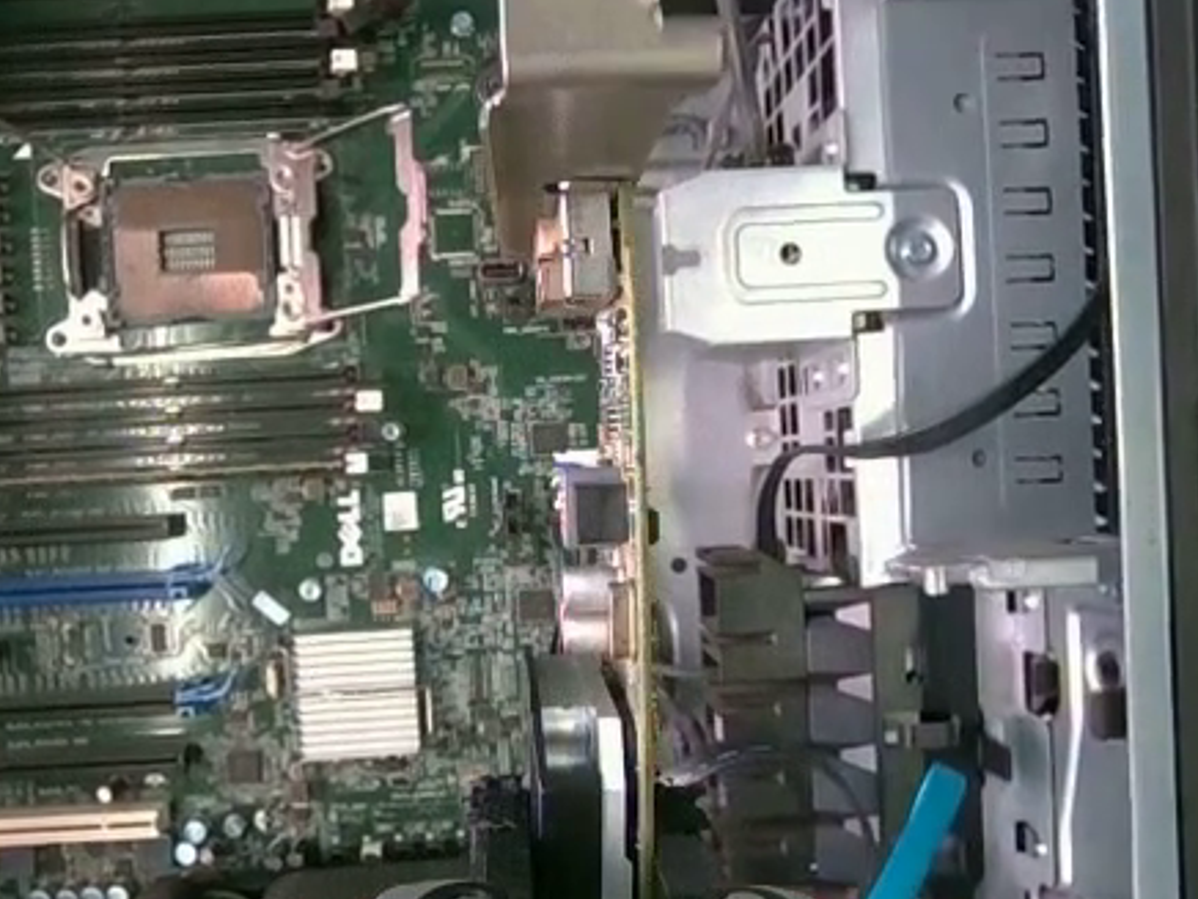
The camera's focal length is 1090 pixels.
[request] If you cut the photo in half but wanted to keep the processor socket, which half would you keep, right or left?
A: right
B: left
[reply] B
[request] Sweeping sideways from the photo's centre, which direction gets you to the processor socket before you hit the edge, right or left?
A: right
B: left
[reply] B
